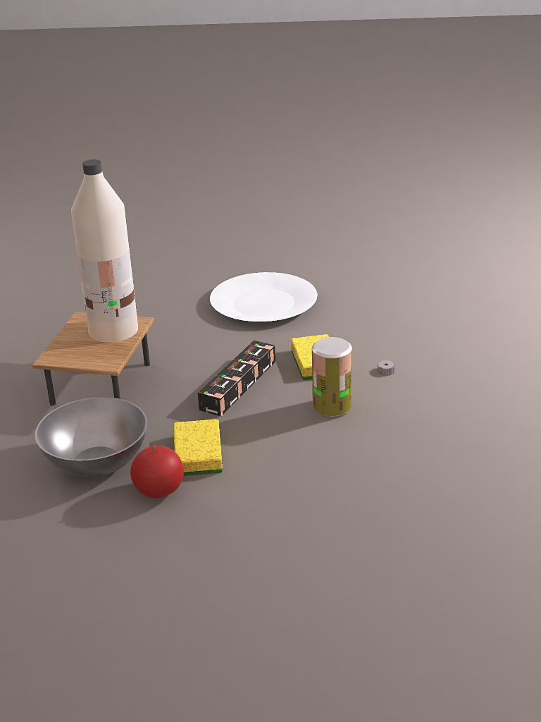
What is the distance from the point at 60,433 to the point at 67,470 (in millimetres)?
113

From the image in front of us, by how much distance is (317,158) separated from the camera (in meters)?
2.800

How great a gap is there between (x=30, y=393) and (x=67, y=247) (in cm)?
63.1

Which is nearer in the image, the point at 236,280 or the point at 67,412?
the point at 67,412

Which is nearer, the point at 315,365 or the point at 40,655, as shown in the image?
the point at 40,655

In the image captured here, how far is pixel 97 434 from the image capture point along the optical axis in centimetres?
166.5

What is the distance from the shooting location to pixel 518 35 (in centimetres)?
391.0

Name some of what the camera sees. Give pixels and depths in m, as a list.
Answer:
- plate (263, 297): 2.088 m
- box (236, 378): 1.757 m

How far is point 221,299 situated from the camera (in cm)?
206.8

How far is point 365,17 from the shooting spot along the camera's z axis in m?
4.230

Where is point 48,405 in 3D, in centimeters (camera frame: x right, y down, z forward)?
(-38.7, 7.8, 177.1)

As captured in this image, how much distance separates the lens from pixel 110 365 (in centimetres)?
170.4

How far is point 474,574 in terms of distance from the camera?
1.373 m

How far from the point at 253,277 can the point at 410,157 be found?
856 millimetres

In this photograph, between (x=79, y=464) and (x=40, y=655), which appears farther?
(x=79, y=464)

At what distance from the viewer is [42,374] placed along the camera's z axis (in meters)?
1.861

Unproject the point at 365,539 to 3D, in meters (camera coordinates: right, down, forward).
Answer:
(0.135, 0.252, 1.442)

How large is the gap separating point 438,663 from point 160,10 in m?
3.575
